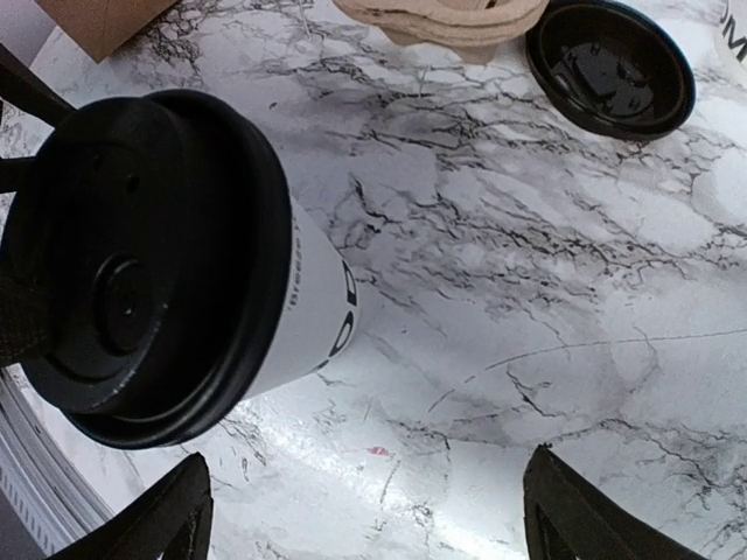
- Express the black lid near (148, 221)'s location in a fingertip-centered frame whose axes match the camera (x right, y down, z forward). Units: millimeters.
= (-40, -62, -28)
